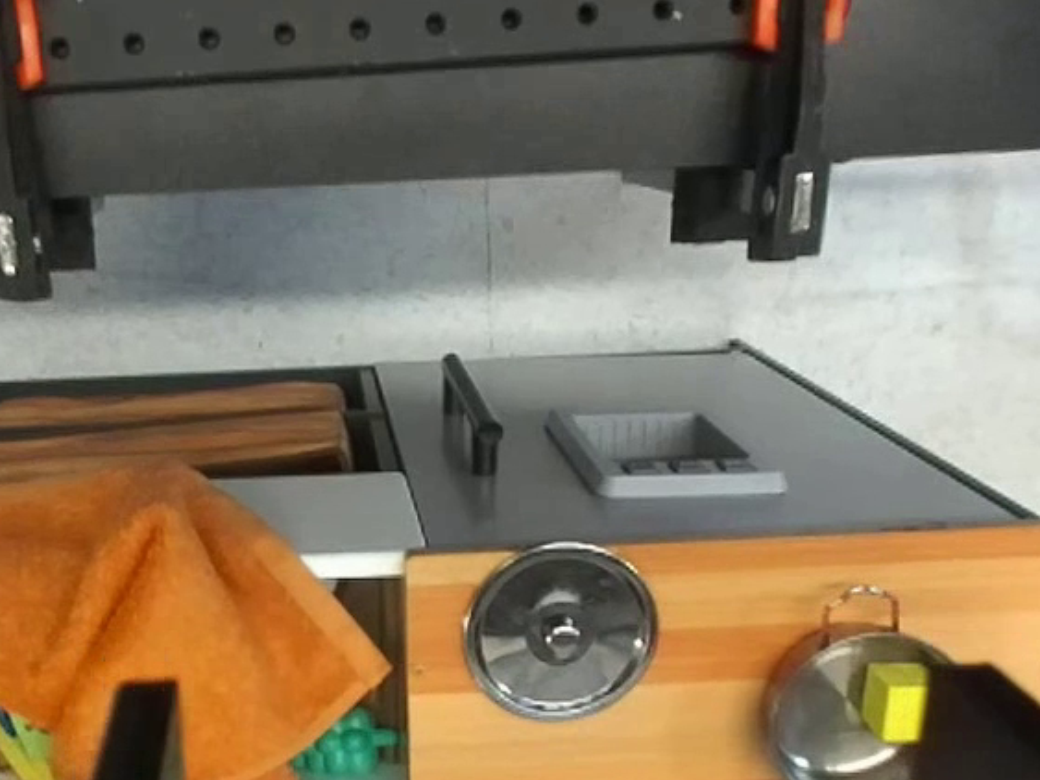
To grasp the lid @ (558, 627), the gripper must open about 3.9 in.
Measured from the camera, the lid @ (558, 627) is 28.3 in away.
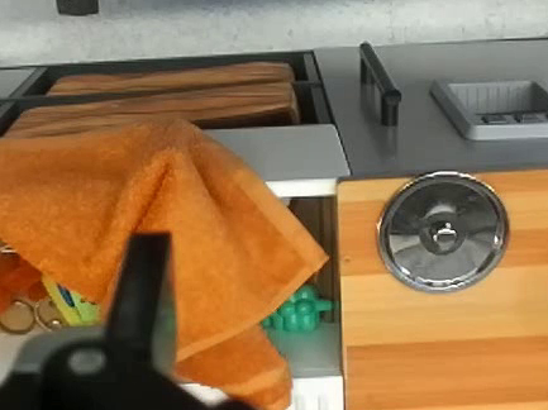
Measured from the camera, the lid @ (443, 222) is 28.6 in away.
